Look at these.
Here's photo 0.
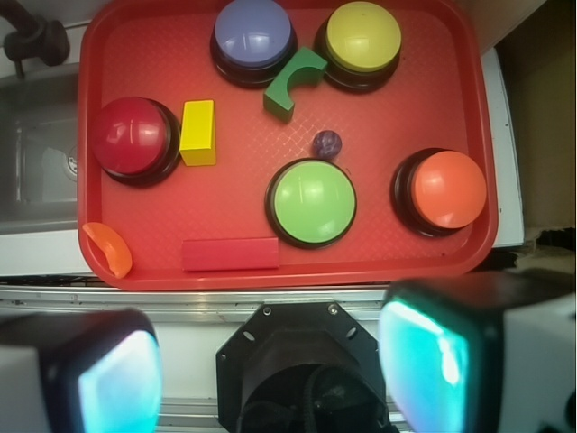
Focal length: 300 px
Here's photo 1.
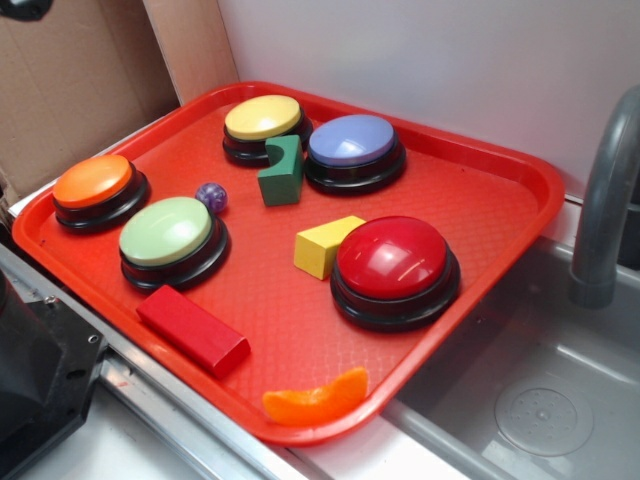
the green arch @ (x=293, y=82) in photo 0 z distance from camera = 11.1 in
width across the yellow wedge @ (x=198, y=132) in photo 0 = 1.3 in
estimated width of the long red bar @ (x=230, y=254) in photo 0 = 1.1 in
